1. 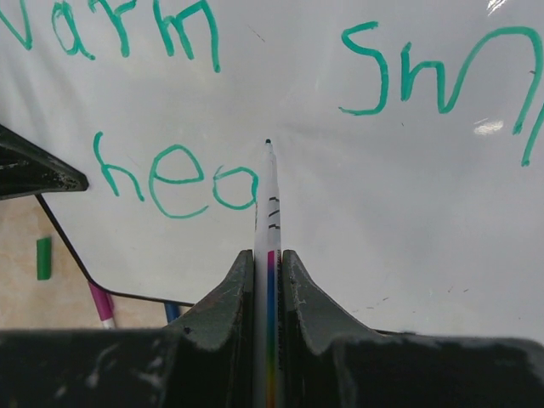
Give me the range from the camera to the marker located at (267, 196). 15.8 cm
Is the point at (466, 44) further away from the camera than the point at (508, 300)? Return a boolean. false
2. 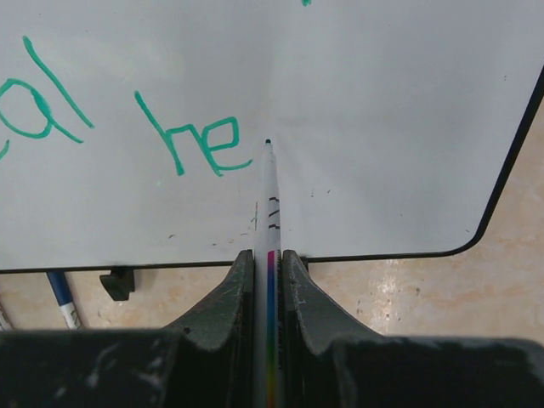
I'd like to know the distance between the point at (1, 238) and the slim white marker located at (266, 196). 23.9 cm
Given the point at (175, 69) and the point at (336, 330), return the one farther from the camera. the point at (175, 69)
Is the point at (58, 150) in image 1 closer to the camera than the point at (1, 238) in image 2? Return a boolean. true
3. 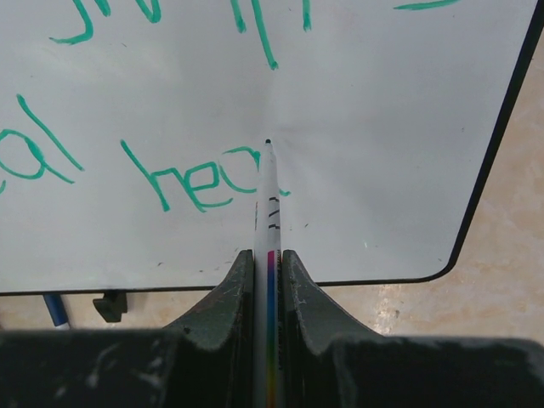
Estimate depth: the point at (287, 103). 18.0 cm
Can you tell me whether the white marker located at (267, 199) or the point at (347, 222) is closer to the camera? the white marker located at (267, 199)
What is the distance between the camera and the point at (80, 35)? 16.1 cm
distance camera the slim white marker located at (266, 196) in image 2 15.5 cm
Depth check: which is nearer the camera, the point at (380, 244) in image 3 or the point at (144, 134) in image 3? the point at (144, 134) in image 3
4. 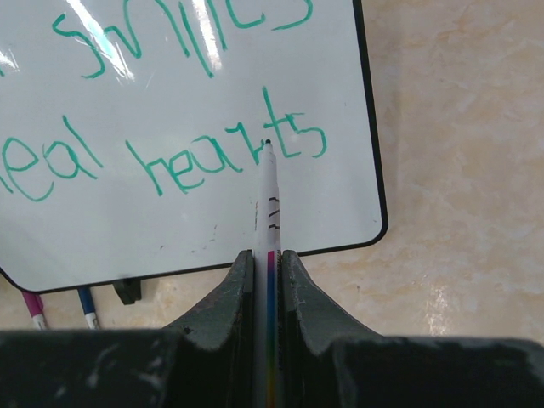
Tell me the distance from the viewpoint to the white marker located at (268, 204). 14.9 cm
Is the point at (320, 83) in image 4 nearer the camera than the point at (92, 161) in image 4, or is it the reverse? the point at (320, 83) in image 4
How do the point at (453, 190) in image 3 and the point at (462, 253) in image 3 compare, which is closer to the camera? the point at (453, 190) in image 3
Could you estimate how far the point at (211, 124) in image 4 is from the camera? 28.9 cm
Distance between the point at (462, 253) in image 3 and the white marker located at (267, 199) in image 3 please 23.1 cm
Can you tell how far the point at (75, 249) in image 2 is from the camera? 28.6 cm
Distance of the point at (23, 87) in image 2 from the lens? 18.7 cm
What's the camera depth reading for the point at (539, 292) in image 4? 32.9 cm
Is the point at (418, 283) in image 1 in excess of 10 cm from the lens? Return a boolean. true
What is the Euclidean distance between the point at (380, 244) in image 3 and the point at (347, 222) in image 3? 3.3 cm
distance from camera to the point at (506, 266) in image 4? 33.9 cm
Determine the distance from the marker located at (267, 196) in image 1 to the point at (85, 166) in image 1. 14.9 cm
